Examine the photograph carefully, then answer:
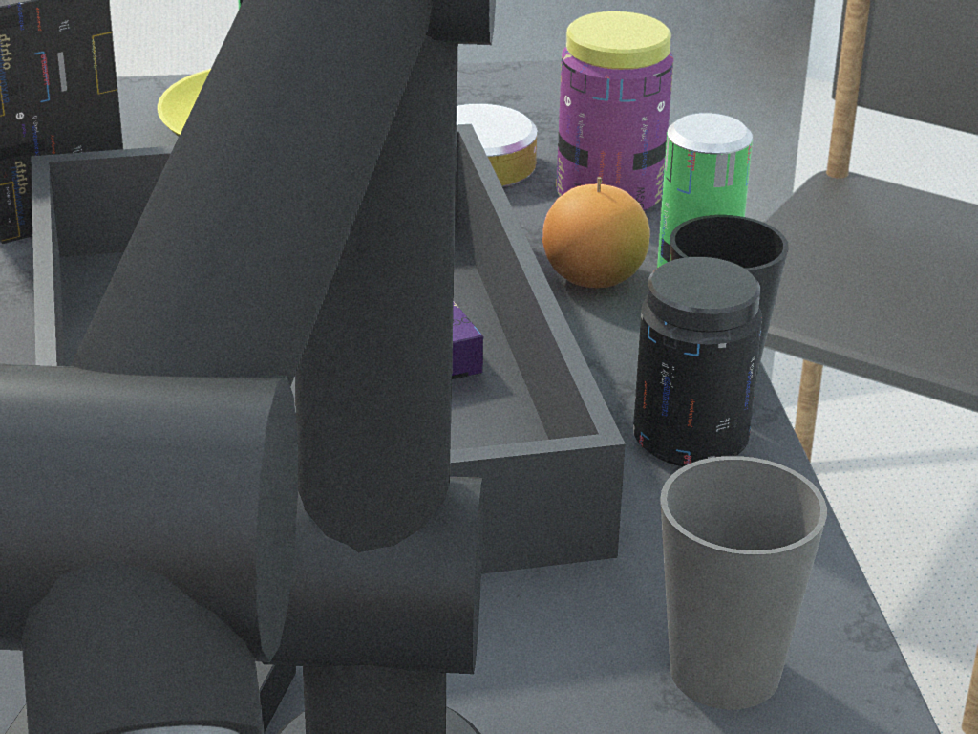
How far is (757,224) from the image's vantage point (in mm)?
1165

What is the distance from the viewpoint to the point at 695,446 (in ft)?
3.588

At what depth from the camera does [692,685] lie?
93.4 cm

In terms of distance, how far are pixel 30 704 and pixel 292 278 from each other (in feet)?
0.480

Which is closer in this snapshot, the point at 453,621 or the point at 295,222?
the point at 295,222

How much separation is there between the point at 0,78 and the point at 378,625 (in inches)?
25.62

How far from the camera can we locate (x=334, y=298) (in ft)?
2.340

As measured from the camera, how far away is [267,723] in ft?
3.009

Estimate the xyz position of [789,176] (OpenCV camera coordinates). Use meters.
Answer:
(0.408, -0.259, 2.589)

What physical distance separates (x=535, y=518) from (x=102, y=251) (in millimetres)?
444

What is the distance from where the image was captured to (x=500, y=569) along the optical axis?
3.354 ft

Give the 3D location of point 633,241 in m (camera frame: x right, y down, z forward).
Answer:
(0.095, -0.083, 1.251)

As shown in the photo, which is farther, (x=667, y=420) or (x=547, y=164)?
(x=547, y=164)

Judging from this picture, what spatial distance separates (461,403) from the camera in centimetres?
115.6

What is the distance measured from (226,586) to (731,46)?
206.4 cm

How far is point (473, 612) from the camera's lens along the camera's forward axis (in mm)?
751

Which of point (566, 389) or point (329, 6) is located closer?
point (329, 6)
